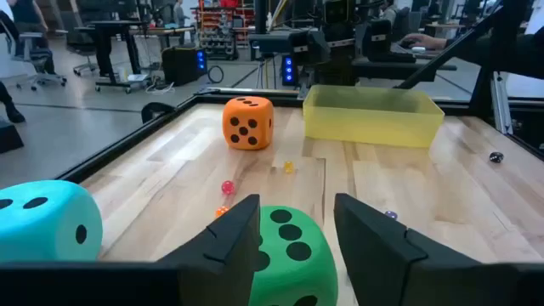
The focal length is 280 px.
Discarding the one that sits higher in the picture, which of the green die located at <295, 281> or the orange die located at <248, 111> is kept? the green die
A gripper starting at the camera moves straight at a fixed speed. Which of the orange die located at <248, 111> or the green die located at <295, 281> takes less time to reach? the green die
If you index the photo as a matrix with rows counted from the top, does the orange die located at <248, 111> sit in an earlier row than the green die located at <295, 281>? yes
